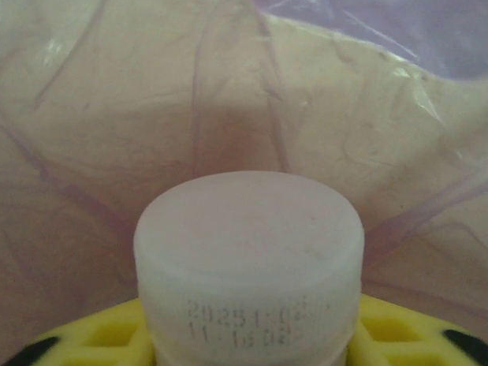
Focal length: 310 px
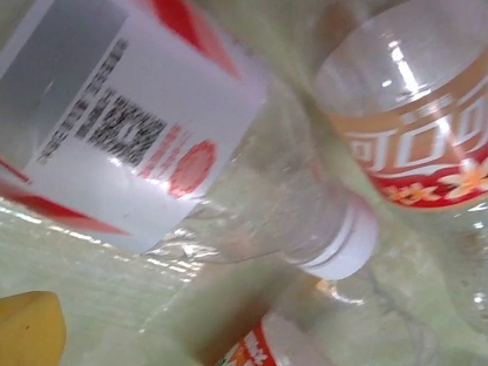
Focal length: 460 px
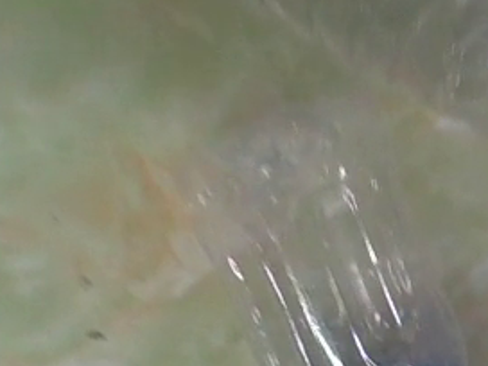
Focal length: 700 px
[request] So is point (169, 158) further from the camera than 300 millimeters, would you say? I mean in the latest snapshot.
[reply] No.
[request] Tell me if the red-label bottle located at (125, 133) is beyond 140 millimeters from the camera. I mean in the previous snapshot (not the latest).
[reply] No.
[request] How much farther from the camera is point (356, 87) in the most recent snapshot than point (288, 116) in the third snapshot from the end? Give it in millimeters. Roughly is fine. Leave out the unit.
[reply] 104
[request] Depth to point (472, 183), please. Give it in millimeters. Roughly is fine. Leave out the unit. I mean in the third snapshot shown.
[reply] 251
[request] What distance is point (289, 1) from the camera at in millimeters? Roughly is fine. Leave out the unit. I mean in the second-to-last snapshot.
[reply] 155
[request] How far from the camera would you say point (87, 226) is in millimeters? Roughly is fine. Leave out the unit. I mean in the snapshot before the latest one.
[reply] 103
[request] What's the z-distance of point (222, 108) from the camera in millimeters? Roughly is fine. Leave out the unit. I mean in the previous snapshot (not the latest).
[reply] 100
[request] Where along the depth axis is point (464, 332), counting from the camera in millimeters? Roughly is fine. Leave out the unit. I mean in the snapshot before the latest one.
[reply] 270
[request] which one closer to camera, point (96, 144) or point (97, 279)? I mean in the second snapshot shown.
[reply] point (96, 144)
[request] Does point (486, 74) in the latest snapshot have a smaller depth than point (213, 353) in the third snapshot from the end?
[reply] No.
